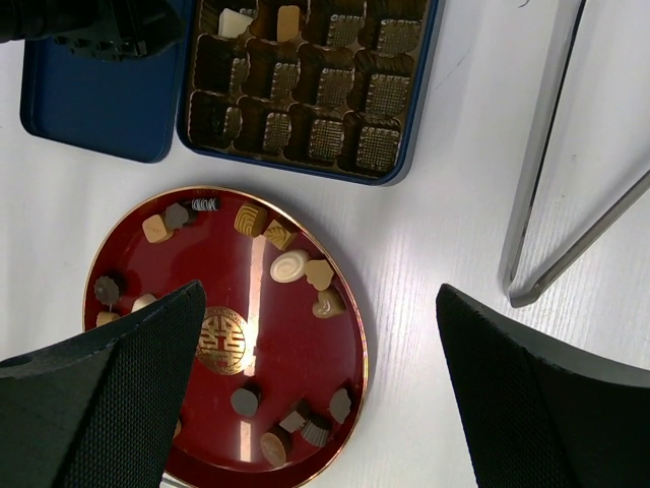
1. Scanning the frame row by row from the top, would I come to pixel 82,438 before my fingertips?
no
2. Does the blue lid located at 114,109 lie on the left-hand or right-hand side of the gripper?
left
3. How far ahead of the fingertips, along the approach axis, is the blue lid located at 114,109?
about 27.7 centimeters
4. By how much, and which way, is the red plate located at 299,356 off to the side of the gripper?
2.3 centimeters to the left
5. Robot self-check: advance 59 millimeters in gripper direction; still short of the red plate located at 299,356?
yes
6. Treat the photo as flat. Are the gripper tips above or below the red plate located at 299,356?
above
